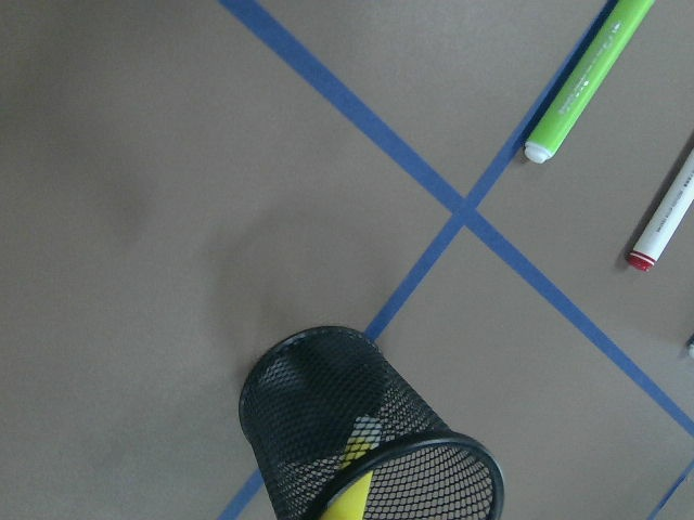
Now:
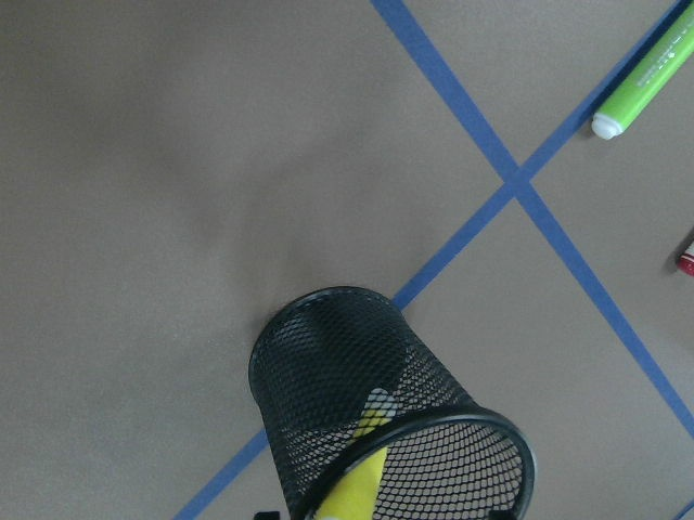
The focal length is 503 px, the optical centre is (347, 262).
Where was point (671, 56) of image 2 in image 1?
[586, 84]
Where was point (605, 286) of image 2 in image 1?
[562, 292]
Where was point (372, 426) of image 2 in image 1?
[350, 459]
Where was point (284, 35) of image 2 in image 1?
[232, 117]
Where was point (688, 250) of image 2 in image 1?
[635, 248]
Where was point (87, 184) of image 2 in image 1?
[70, 272]
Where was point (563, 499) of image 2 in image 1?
[555, 492]
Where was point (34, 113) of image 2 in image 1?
[15, 217]
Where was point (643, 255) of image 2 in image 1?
[593, 258]
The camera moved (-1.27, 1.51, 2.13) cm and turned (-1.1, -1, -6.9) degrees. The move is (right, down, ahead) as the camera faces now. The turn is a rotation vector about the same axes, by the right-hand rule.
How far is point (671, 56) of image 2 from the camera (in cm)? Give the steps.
Match in image 1: (586, 84)
Lens distortion: small
With the camera's turn undone = (586, 84) rotated by (1.1, 1, 6.9) degrees = (619, 103)
Disparity in x = 619 - 671 = -52 px
Pixels from centre = 619 - 347 = 272 px
Depth = (focal length * move right - pixels from centre * move ahead) / disparity = (503 * (-1.27) - 272 * 2.13) / (-52) = (-638.81 - 579.36) / (-52) = -1218.17 / (-52) = 23.4 cm
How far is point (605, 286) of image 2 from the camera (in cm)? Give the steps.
Match in image 1: (562, 292)
Lens distortion: small
With the camera's turn undone = (562, 292) rotated by (1.1, 1, 6.9) degrees = (567, 309)
Disparity in x = 567 - 605 = -38 px
Pixels from centre = 567 - 347 = 220 px
Depth = (focal length * move right - pixels from centre * move ahead) / disparity = (503 * (-1.27) - 220 * 2.13) / (-38) = (-638.81 - 468.6) / (-38) = -1107.41 / (-38) = 29.1 cm
